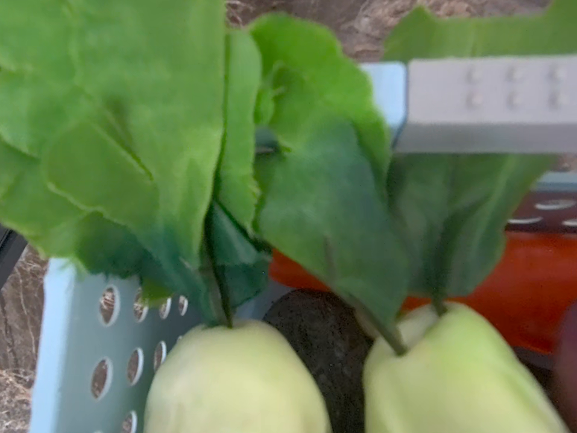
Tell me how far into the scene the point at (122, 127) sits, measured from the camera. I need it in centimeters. 6.0 cm
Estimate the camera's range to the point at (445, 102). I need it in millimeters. 74 mm
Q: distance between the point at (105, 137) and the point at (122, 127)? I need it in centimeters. 0.3 cm
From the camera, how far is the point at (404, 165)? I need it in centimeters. 8.2 cm
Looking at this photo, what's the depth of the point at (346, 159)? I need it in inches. 2.8 in
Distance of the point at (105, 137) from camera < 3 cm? no
